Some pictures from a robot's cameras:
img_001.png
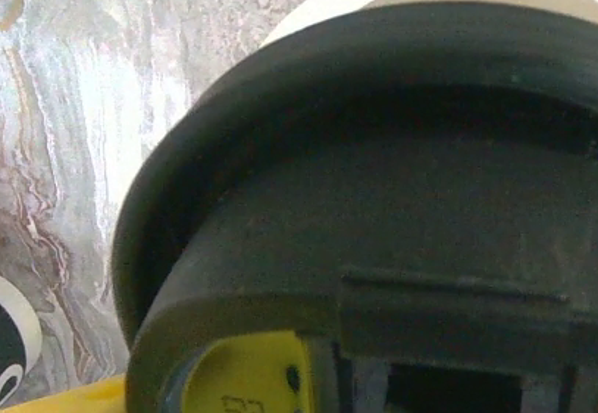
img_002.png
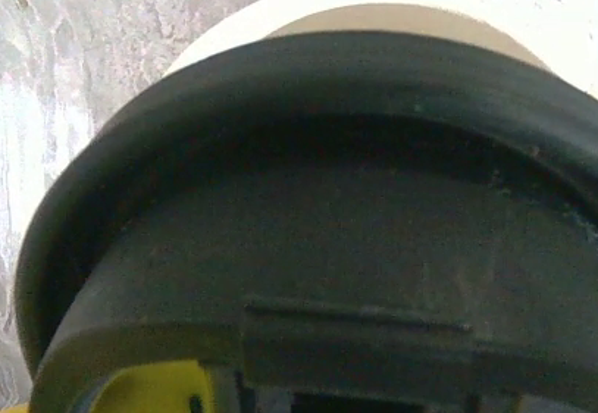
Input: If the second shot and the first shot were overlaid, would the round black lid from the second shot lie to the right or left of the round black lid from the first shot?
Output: left
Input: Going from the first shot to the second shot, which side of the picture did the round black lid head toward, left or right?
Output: left
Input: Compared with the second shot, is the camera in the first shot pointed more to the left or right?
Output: left
